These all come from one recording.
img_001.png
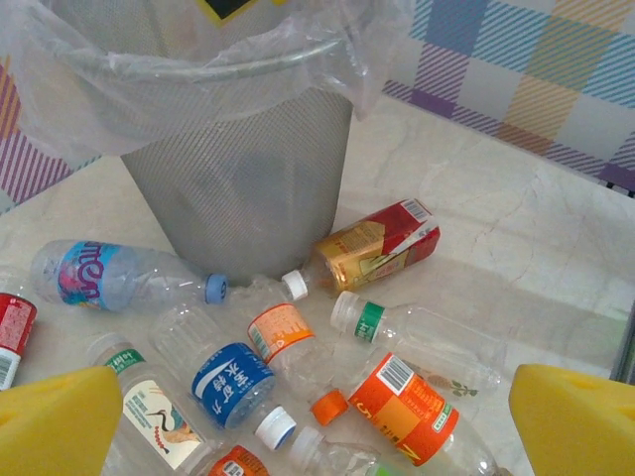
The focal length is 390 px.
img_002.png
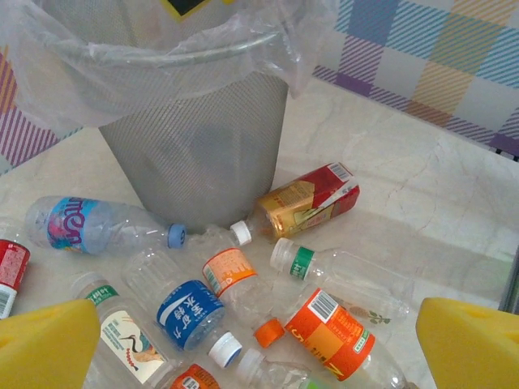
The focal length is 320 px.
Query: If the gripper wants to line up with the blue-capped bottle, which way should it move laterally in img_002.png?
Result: left
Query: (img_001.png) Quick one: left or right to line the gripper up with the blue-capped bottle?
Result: left
